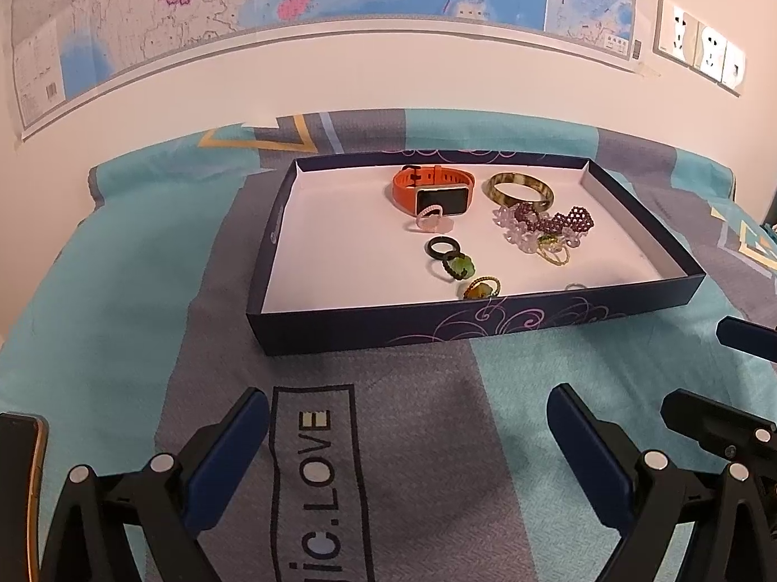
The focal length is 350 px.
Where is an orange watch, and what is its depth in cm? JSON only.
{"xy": [420, 186], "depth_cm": 24.5}
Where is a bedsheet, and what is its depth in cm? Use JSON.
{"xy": [467, 531], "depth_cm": 11.2}
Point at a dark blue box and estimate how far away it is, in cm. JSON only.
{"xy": [346, 328], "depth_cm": 16.1}
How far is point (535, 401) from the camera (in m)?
0.155
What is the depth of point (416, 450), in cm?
13.8
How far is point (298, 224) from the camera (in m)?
0.251
